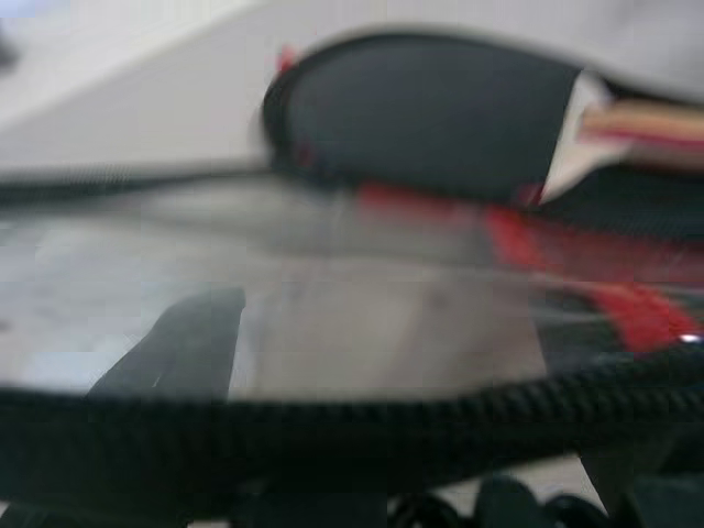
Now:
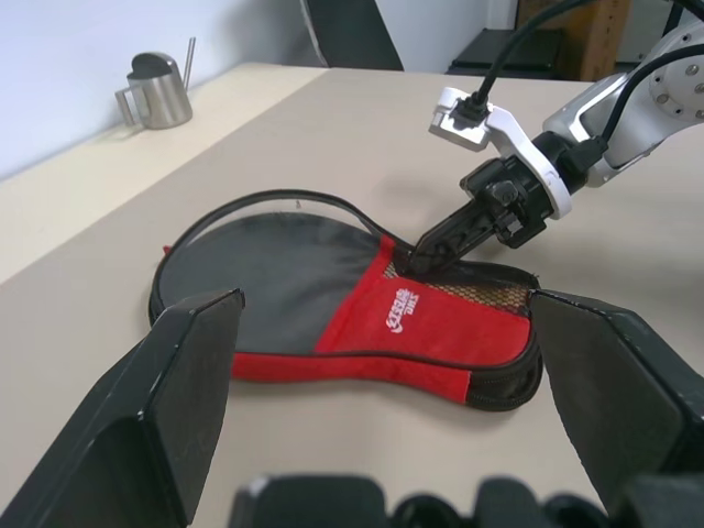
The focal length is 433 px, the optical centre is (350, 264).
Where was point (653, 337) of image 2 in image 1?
on the gripper
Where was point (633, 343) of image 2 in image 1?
on the gripper
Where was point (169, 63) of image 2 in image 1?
out of view
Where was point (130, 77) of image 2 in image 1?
out of view
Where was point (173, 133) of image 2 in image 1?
out of view
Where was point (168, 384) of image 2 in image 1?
on the gripper
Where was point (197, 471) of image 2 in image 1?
on the gripper
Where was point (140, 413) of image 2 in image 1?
on the gripper
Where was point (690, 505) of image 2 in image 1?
on the gripper
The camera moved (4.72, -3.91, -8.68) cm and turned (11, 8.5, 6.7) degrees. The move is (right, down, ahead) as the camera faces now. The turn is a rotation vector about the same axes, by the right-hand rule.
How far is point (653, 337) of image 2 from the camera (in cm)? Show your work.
Same point in image 1: it moves with the camera, so can't triangulate
Depth by eye ≈ 7.1 cm
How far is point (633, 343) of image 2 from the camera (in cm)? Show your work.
Same point in image 1: it moves with the camera, so can't triangulate
Depth by eye ≈ 6.9 cm
